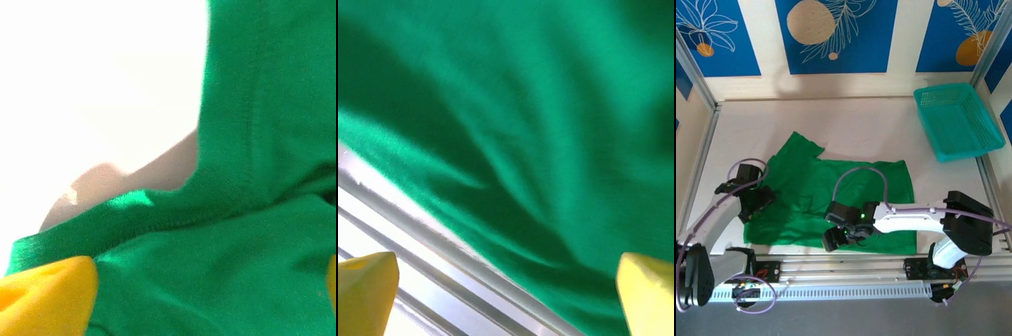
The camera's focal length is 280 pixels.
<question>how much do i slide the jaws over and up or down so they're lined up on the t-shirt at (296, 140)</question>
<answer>The planar move that aligns the end effector with the t-shirt at (296, 140) is 34 millimeters right and 34 millimeters up.</answer>
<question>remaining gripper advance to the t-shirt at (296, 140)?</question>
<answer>The approach depth from the fingertips to the t-shirt at (296, 140) is about 36 millimeters.</answer>
